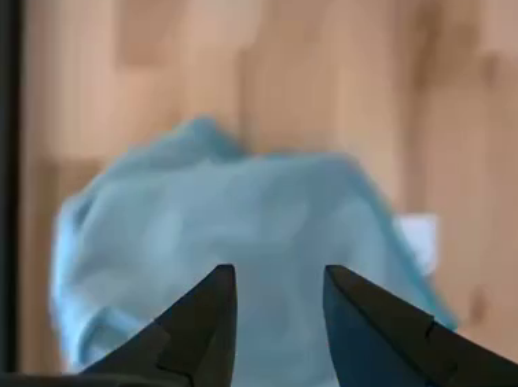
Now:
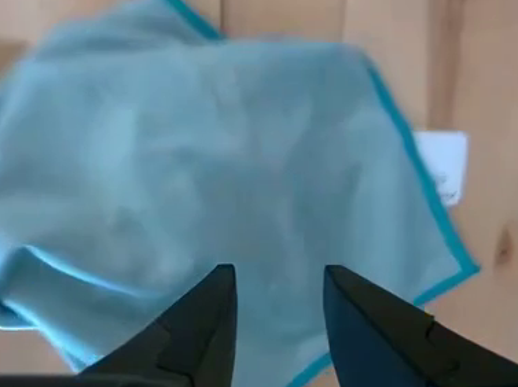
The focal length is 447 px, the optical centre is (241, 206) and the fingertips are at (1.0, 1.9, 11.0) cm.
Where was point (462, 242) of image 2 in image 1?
[440, 301]
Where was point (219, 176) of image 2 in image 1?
[243, 258]
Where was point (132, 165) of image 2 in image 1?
[179, 252]
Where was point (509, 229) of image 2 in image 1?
[481, 292]
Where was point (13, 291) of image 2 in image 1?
[94, 344]
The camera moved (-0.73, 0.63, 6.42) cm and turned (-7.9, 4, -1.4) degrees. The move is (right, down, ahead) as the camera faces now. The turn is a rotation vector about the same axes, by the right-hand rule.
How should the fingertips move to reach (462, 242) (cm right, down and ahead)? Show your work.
In image 1: (440, 301)
Lens distortion: small
Without the rotation = (440, 301) rotated by (7.9, -4, 1.4) degrees = (399, 241)
Parallax in x = 399 - 462 = -63 px
Pixels from centre = 399 - 241 = 158 px
Depth = (focal length × move right - pixels from centre × move ahead) / parallax = (447 × (-0.73) - 158 × 6.42) / (-63) = (-326.31 - 1014.36) / (-63) = -1340.67 / (-63) = 21.3 cm
Right of the camera = (x - centre x) × depth / focal length = (462 - 241) × 21.3 / 447 = 10.5 cm
Down from the camera = (y - centre y) × depth / focal length = (242 - 206) × 21.3 / 447 = 1.7 cm
Offset = (right, down, depth) - fingertips = (10.5, 1.7, 21.3) - (1.0, 1.9, 11.0) = (9.5, -0.2, 10.3) cm
Between the fingers? no
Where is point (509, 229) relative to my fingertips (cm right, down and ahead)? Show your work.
In image 1: (481, 292)
Lens distortion: small
Without the rotation = (481, 292) rotated by (7.9, -4, 1.4) degrees = (437, 233)
Parallax in x = 437 - 509 = -72 px
Pixels from centre = 437 - 241 = 196 px
Depth = (focal length × move right - pixels from centre × move ahead) / parallax = (447 × (-0.73) - 196 × 6.42) / (-72) = (-326.31 - 1258.32) / (-72) = -1584.63 / (-72) = 22.0 cm
Right of the camera ≈ 13.3 cm
Down from the camera ≈ 1.2 cm
Offset = (right, down, depth) - fingertips = (13.3, 1.2, 22.0) - (1.0, 1.9, 11.0) = (12.3, -0.7, 11.0) cm
Between the fingers? no
